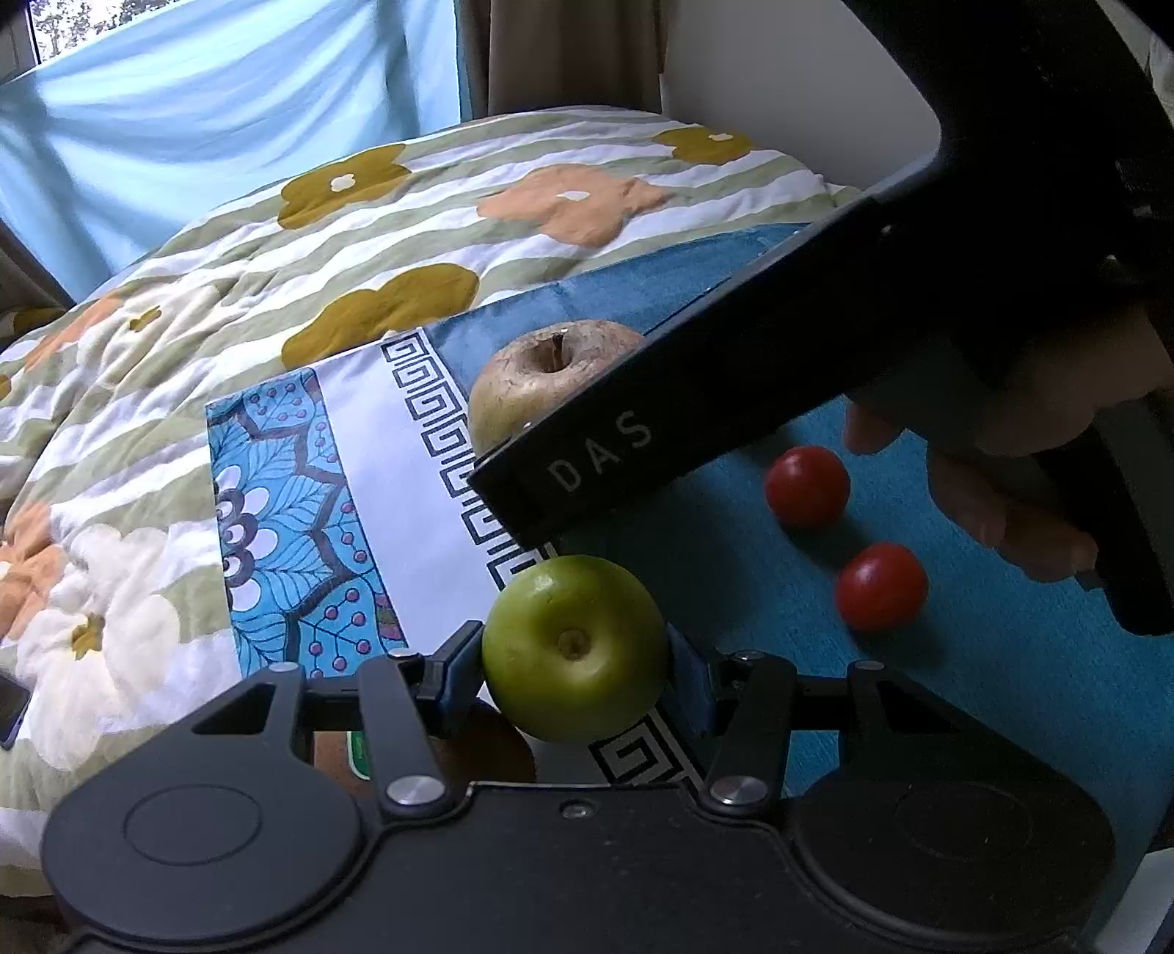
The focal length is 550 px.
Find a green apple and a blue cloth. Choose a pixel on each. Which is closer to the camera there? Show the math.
Green apple: at (572, 643), depth ≈ 12.2 cm
Blue cloth: at (303, 100), depth ≈ 94.2 cm
Depths: 12.2 < 94.2
Answer: green apple
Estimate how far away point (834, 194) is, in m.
0.743
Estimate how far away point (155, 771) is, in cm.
5.2
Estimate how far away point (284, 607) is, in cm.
18.3
